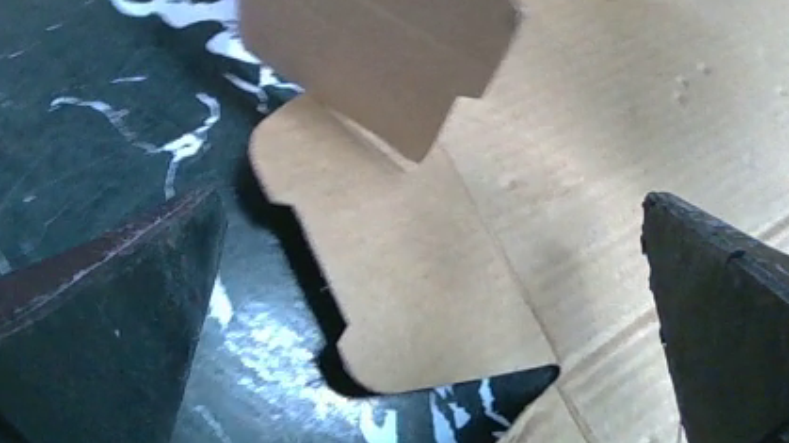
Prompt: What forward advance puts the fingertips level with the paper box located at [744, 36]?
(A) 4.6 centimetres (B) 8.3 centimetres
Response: B

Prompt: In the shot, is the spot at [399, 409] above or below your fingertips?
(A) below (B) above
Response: A

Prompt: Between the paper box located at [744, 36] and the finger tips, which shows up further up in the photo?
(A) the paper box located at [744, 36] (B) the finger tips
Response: A

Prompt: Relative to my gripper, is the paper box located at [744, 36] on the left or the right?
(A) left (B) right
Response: B

